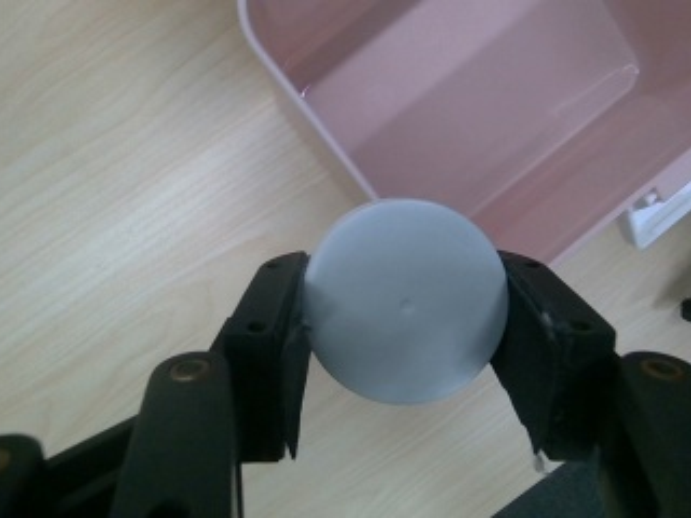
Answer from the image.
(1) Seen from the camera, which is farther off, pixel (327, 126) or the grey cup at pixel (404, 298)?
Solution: pixel (327, 126)
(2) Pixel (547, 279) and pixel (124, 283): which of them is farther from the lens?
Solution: pixel (124, 283)
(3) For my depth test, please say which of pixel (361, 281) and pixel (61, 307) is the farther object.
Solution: pixel (61, 307)
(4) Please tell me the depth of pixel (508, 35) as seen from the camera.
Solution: 296 mm
